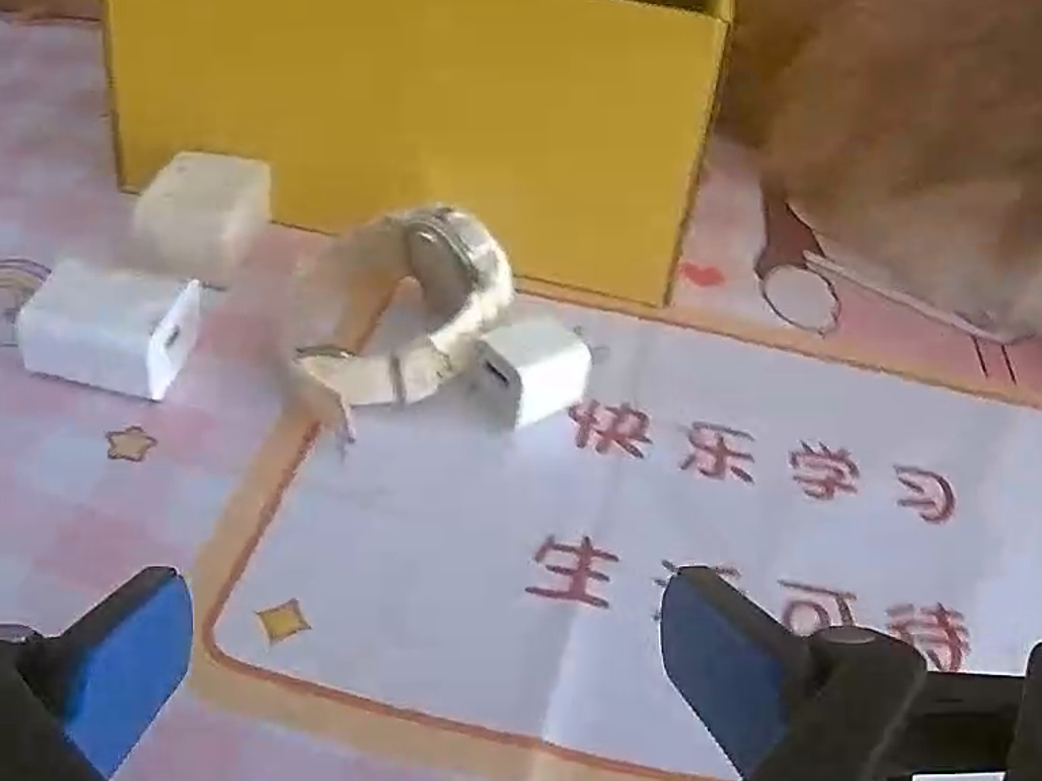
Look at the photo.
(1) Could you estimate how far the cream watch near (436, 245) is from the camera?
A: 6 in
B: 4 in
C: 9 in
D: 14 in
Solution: D
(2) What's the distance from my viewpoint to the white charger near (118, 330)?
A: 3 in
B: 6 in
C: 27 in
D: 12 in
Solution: D
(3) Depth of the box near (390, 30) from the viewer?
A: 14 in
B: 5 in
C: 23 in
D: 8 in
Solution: A
